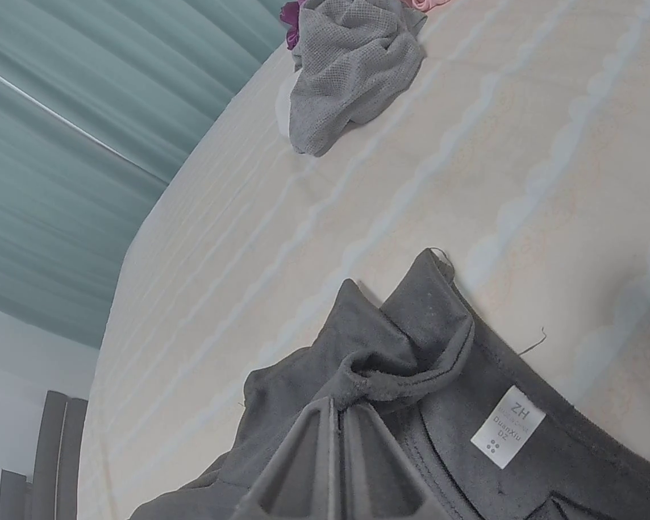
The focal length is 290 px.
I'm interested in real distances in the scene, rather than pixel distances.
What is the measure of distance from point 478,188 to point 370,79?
0.156m

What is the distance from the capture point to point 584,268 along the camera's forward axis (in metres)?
0.110

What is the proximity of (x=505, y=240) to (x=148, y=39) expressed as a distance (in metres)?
1.623

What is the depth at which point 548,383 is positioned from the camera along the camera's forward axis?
0.104 metres

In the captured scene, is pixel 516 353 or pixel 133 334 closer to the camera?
pixel 516 353

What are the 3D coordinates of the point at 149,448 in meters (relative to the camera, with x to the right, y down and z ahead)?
(-0.236, 0.254, 0.322)

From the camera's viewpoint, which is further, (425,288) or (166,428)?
(166,428)

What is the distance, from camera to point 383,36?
245 mm

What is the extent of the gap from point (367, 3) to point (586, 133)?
0.756 ft

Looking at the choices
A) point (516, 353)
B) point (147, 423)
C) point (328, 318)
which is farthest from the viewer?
point (147, 423)

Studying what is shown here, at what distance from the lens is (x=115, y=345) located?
678 mm

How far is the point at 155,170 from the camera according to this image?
1420 millimetres

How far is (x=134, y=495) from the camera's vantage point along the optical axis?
1.007ft

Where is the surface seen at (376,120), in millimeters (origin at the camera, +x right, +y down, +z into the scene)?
(51, -138, 272)

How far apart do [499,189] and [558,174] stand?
1.40 inches

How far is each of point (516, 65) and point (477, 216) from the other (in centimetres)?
14.2

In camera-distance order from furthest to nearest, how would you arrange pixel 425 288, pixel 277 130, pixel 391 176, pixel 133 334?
pixel 133 334 > pixel 277 130 > pixel 391 176 > pixel 425 288

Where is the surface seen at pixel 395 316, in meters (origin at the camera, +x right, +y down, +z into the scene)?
(0.038, 0.031, 0.154)

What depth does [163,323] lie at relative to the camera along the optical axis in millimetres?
450

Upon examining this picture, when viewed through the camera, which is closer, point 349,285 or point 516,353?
point 516,353

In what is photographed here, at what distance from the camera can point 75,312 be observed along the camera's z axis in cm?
182.6

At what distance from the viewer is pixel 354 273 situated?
0.210 meters

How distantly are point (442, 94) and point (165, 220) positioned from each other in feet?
2.788
